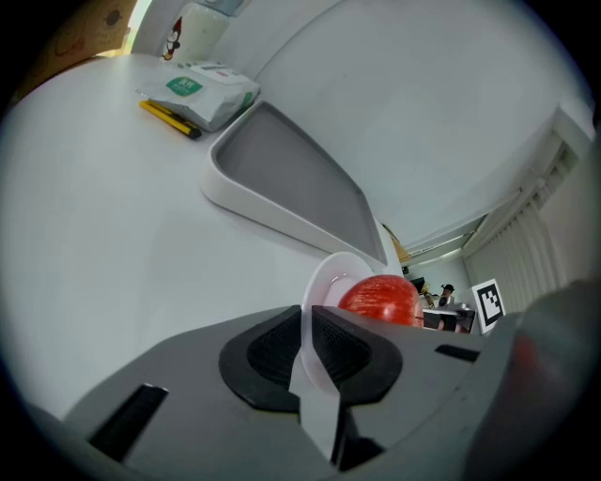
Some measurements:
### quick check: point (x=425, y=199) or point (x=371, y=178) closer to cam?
point (x=371, y=178)

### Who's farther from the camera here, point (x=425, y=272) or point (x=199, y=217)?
point (x=425, y=272)

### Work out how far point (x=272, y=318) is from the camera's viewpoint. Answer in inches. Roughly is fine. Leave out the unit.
3

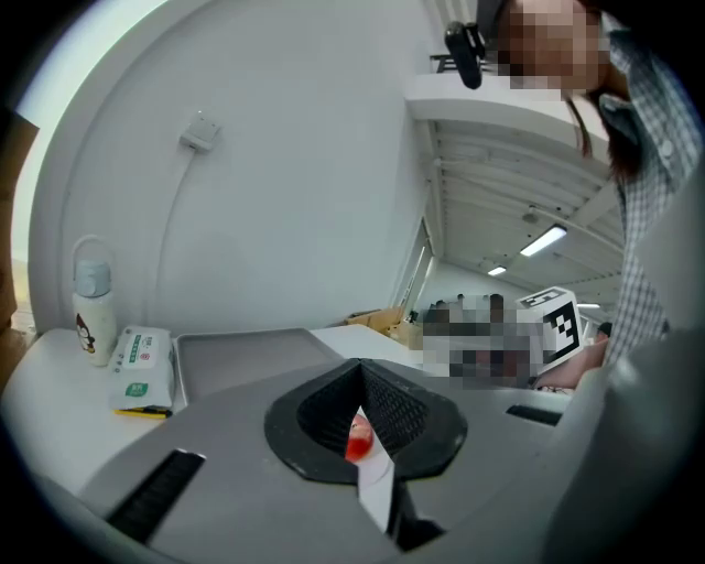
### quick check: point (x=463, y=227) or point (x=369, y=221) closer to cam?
point (x=369, y=221)

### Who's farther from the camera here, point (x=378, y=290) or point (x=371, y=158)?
point (x=378, y=290)

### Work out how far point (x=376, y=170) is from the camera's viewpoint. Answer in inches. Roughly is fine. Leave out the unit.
35

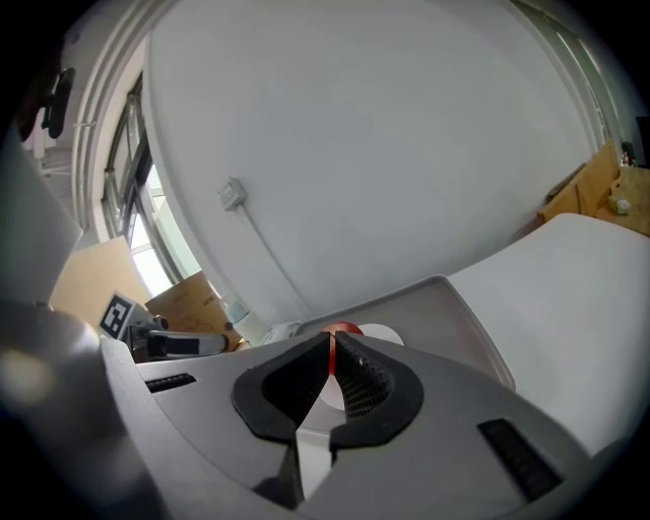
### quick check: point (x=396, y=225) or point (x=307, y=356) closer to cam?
point (x=307, y=356)

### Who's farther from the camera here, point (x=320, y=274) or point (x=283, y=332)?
point (x=320, y=274)

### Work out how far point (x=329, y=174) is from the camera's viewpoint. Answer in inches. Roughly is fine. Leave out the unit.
16

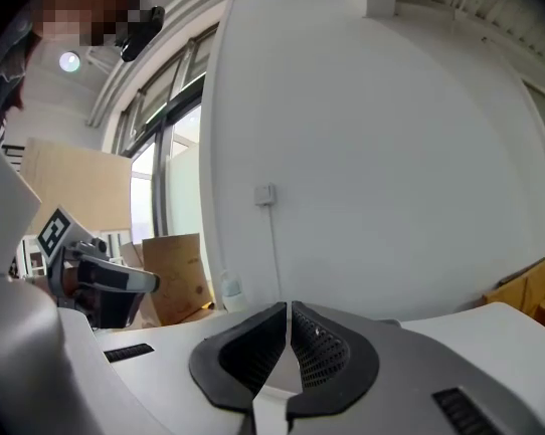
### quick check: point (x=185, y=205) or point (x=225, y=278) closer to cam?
point (x=225, y=278)

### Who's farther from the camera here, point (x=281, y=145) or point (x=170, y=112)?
point (x=170, y=112)

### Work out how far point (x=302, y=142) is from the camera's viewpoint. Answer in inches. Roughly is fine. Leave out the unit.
24

